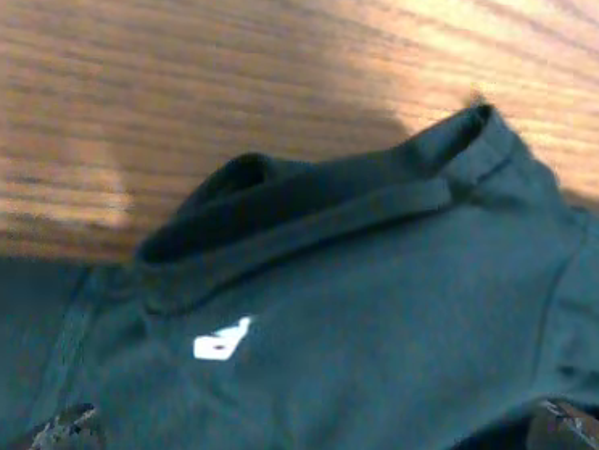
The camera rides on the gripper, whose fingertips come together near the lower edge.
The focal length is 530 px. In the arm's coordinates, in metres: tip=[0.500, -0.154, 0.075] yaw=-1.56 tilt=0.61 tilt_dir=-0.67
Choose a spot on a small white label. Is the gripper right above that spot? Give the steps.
Small white label: at (223, 341)
Spot straight below the gripper: (225, 357)
Gap right in the picture ≈ -0.001 m
Gap up in the picture ≈ 0.005 m
Picture right, in the arm's axes = (cos(yaw), sin(yaw)) = (cos(-1.56), sin(-1.56)) = (0.011, -1.000)
Picture up, in the arm's axes = (-sin(yaw), cos(yaw)) = (1.000, 0.011)
Move = gap right × picture right + gap up × picture up = -0.001 × (0.011, -1.000) + 0.005 × (1.000, 0.011) = (0.005, 0.001) m
New position = tip + move = (0.500, -0.154) + (0.005, 0.001) = (0.505, -0.153) m
Distance to move = √(0.005² + 0.001²) = 0.005 m
Lined up (within 0.02 m)? 0.005 < 0.02, so yes
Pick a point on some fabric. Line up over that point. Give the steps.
Fabric: at (316, 421)
Spot straight below the gripper: (225, 357)
Gap right in the picture ≈ 0.028 m
Gap up in the picture ≈ -0.021 m
Picture right, in the arm's axes = (cos(yaw), sin(yaw)) = (cos(-1.56), sin(-1.56)) = (0.011, -1.000)
Picture up, in the arm's axes = (-sin(yaw), cos(yaw)) = (1.000, 0.011)
Move = gap right × picture right + gap up × picture up = 0.028 × (0.011, -1.000) + (-0.021) × (1.000, 0.011) = (-0.021, -0.028) m
New position = tip + move = (0.500, -0.154) + (-0.021, -0.028) = (0.479, -0.182) m
Distance to move = √((-0.021)² + (-0.028)²) = 0.035 m
Lined up to begin with (within 0.02 m)? 0.035 ≥ 0.02, so no
